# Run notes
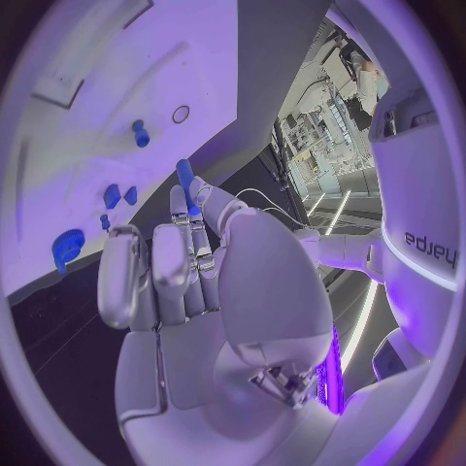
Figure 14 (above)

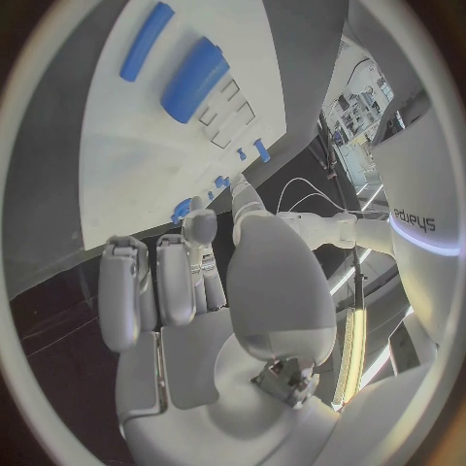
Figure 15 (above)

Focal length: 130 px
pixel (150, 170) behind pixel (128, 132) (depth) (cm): 6.7
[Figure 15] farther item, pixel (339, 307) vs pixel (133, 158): pixel (339, 307)
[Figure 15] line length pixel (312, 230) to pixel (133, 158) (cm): 47.6
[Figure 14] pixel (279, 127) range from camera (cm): 51.3
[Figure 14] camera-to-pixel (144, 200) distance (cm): 23.7
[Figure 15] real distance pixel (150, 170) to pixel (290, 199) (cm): 75.5
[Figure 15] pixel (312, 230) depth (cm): 38.1
